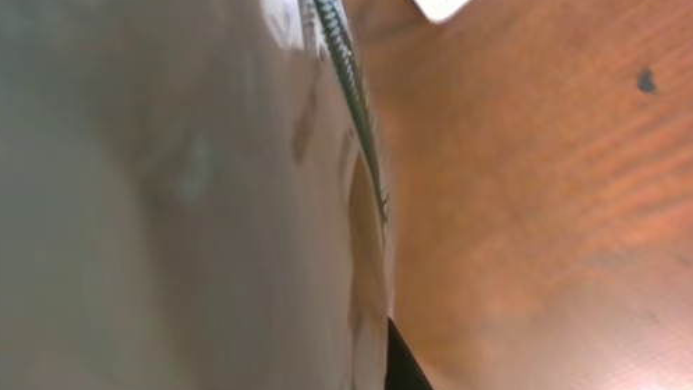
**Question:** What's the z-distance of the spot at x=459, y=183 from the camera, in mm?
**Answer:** approx. 324 mm

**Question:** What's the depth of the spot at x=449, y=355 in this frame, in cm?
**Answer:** approx. 31.8 cm

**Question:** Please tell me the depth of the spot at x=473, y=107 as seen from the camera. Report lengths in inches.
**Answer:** approx. 12.7 in

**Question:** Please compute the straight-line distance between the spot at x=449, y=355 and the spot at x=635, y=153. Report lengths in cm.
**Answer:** approx. 18.0 cm

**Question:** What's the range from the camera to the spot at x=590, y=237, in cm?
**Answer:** approx. 28.8 cm

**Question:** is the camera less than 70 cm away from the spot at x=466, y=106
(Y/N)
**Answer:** Y

